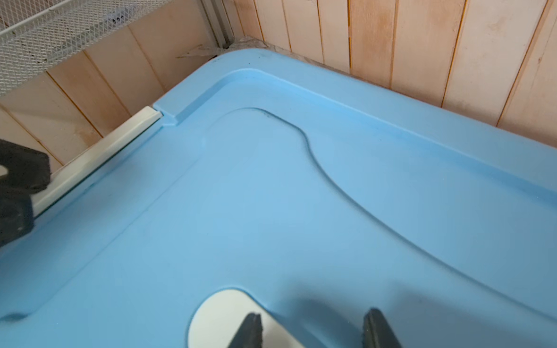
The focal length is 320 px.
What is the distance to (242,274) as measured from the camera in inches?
4.59

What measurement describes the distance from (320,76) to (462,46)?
229 millimetres

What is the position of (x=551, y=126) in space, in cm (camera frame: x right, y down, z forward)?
(27.5, -4.4, 28.7)

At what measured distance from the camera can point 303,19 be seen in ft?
1.464

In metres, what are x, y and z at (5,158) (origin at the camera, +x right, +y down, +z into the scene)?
(-0.123, -0.007, 0.158)

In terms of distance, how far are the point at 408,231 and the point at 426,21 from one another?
291mm

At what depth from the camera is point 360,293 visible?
0.335ft

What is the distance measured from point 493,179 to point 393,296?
58 mm

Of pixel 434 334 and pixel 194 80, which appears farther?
pixel 194 80

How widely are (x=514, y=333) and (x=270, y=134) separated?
0.386 feet

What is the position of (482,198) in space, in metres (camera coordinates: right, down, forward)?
(0.076, 0.008, 0.111)

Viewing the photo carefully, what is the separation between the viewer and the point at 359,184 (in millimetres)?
127

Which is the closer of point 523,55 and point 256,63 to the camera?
point 256,63

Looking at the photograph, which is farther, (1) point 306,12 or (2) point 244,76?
(1) point 306,12

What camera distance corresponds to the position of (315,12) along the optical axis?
42.1 cm

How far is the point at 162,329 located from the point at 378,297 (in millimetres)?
71

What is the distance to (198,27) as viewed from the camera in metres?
0.585

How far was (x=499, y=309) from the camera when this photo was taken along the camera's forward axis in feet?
0.296

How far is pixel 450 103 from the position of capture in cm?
35.4

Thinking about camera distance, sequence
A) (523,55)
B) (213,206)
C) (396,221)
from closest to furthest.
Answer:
(396,221), (213,206), (523,55)

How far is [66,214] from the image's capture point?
158 millimetres

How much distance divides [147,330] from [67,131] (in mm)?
514

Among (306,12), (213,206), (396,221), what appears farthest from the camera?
(306,12)
